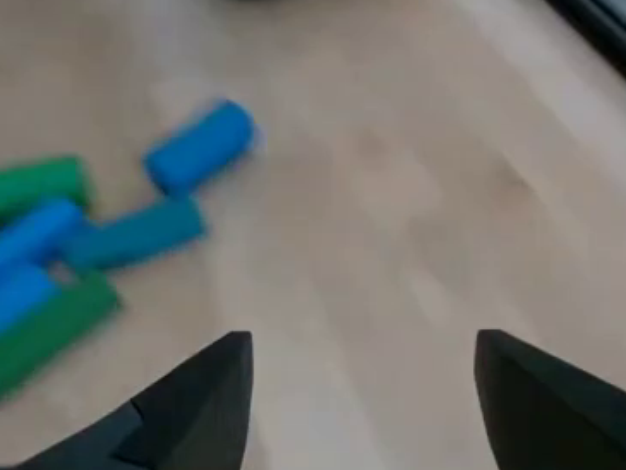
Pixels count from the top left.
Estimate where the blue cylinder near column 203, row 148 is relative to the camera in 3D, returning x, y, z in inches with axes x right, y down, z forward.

(-2.4, -2.4, 12.1)

